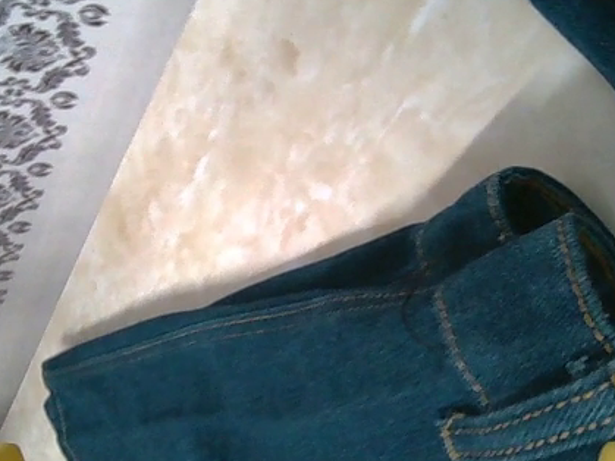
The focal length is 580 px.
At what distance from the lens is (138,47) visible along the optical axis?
0.34 metres

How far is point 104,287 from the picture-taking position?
412mm

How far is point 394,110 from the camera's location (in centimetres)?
21.9

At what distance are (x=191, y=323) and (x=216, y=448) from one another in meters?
0.06

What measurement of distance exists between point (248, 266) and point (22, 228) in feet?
0.73

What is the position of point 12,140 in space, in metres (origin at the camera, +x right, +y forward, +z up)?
(-0.182, 0.356, 0.056)

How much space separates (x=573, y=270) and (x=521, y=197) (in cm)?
4.1

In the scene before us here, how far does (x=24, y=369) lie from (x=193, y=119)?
1.280ft

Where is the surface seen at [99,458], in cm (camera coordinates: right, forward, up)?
(-14.5, 39.5, -15.9)

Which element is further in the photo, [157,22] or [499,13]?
[157,22]

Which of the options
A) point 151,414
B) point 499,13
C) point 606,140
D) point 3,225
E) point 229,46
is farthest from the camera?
point 3,225

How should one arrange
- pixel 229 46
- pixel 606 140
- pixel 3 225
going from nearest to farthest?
pixel 606 140 → pixel 229 46 → pixel 3 225

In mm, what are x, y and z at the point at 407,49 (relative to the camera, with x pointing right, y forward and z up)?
(37, 214, 66)

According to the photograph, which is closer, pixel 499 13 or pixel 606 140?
pixel 606 140

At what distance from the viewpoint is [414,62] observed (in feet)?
0.70

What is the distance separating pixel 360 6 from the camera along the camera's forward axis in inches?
9.09

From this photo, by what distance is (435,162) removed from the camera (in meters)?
0.21

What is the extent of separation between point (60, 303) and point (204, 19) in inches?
11.07

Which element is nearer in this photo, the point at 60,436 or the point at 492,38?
the point at 492,38

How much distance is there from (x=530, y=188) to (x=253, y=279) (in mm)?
155

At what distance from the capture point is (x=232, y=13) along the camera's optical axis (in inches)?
11.50

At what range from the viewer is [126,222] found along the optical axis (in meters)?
0.38

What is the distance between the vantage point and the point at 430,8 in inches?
8.13
